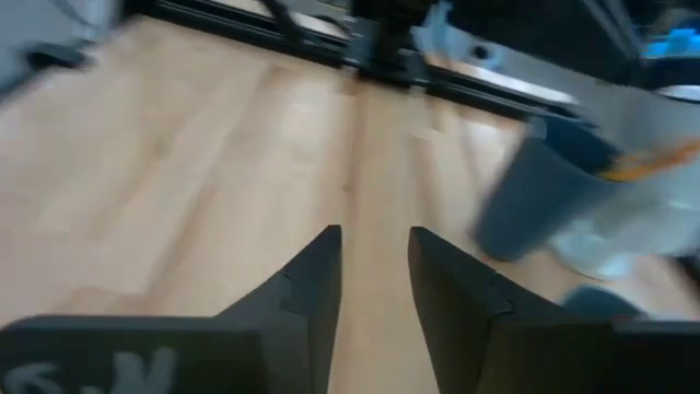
Query: How far from the camera would you say the surface at (103, 90) is?
1: 78 centimeters
2: 37 centimeters
3: 167 centimeters
4: 17 centimeters
Result: 2
Query: Judge whether the surface at (90, 62) lies more than 19 centimeters away from the camera.
1: Yes
2: No
Result: 1
Query: What's the camera depth reading for the surface at (282, 366)?
1: 4 centimeters
2: 8 centimeters
Result: 1
Query: The surface at (479, 194) and the surface at (282, 366): distance?
1: 19 centimeters
2: 177 centimeters
3: 84 centimeters
4: 40 centimeters
Result: 4
Query: Tell me the distance from the viewpoint to the surface at (253, 142).
1: 81 centimeters
2: 37 centimeters
3: 179 centimeters
Result: 2
Query: how far is it the surface at (253, 142) to the surface at (103, 90)
1: 2 centimeters
2: 17 centimeters
3: 8 centimeters
4: 4 centimeters
Result: 2
